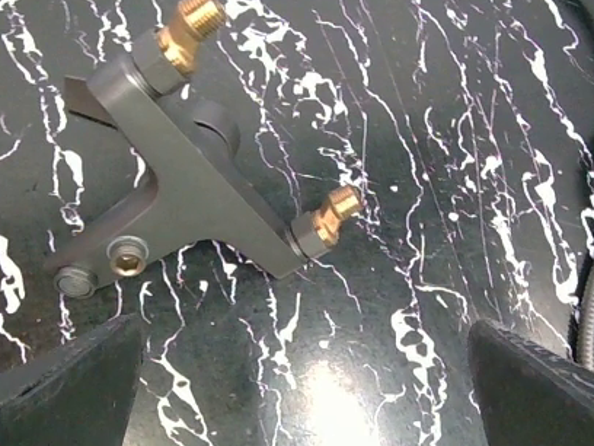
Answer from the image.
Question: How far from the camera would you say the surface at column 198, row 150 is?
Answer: Looking through the camera, the surface at column 198, row 150 is about 30 cm away.

